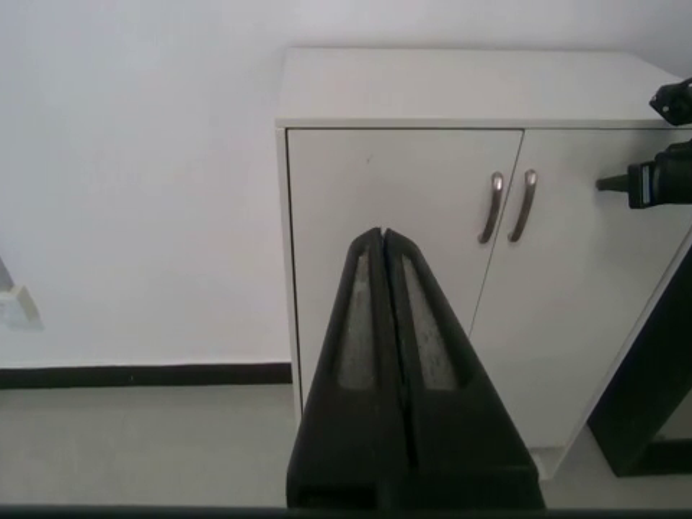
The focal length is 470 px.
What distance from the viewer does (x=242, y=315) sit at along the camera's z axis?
3.164ft

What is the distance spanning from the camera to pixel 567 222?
541 mm

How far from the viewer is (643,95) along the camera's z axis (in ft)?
1.723

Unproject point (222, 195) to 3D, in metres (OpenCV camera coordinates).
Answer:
(-0.205, -0.107, 0.786)

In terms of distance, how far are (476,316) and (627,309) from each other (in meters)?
0.212

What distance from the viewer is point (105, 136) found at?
0.711m

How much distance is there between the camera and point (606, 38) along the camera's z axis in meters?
0.679

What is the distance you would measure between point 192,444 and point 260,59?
30.25 inches

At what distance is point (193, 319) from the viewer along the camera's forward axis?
960 mm

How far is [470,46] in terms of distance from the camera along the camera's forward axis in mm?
670

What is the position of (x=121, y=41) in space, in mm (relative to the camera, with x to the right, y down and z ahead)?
(-301, -293, 633)

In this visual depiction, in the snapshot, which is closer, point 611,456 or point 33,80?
point 33,80

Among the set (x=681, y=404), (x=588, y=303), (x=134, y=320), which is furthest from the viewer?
(x=134, y=320)

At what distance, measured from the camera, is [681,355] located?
756 mm

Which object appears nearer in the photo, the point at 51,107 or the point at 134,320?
the point at 51,107

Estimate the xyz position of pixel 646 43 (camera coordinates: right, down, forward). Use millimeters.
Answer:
(439, -315, 688)

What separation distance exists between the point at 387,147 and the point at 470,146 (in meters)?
0.084

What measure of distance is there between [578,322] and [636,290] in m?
0.082

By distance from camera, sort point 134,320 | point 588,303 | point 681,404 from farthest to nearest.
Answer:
point 134,320 > point 681,404 > point 588,303

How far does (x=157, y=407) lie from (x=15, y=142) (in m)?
0.609

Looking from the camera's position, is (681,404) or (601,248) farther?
(681,404)

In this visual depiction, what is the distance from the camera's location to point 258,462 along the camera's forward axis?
96.2 centimetres

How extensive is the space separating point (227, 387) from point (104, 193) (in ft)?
1.709
